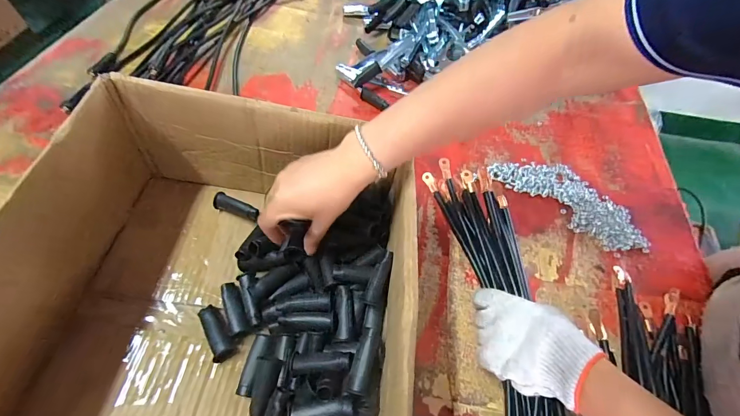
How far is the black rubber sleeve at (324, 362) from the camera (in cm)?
34.7
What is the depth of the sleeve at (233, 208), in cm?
45.0
